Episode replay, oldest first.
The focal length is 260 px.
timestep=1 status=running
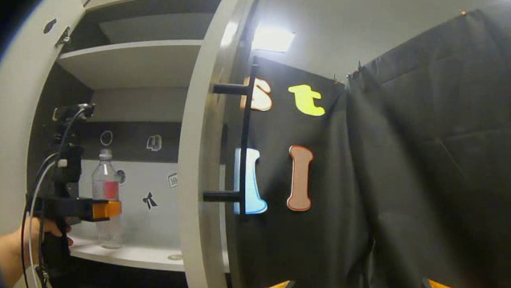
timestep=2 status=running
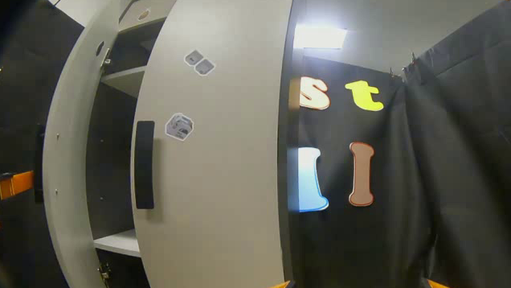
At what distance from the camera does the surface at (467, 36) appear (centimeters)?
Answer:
74.8
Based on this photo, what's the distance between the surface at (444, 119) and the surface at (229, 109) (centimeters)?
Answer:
100.2
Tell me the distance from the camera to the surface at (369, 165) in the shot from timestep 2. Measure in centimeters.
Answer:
99.4
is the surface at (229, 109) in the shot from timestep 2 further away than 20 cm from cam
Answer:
Yes
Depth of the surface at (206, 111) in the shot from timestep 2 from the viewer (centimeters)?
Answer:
45.1
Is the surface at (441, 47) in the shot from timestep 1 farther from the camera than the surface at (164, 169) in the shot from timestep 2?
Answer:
Yes
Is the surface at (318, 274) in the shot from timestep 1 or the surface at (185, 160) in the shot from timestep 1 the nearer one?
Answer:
surface at (185, 160) in the shot from timestep 1
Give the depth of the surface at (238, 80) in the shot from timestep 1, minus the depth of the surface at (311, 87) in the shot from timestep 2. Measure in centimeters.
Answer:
-67.4
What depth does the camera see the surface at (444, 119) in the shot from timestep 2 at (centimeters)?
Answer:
91.8
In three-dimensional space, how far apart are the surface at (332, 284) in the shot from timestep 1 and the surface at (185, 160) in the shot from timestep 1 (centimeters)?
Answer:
111.7
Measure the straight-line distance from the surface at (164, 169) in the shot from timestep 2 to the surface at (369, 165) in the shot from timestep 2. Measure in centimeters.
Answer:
85.8
